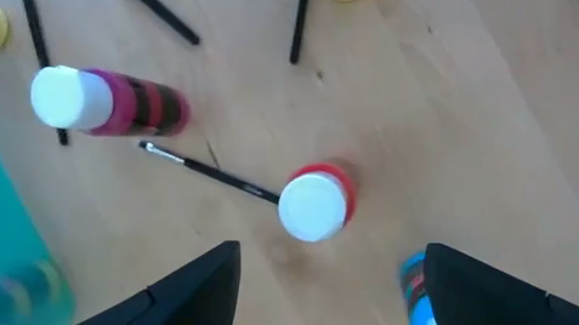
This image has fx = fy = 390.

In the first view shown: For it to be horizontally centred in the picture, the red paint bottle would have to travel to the right.
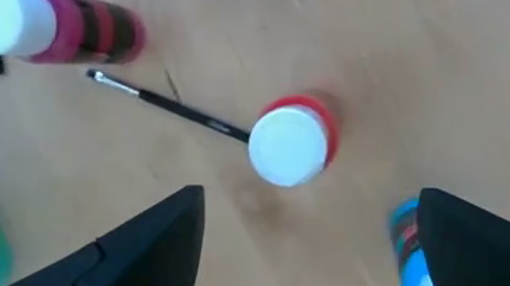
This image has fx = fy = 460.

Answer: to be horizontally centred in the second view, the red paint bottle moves right.
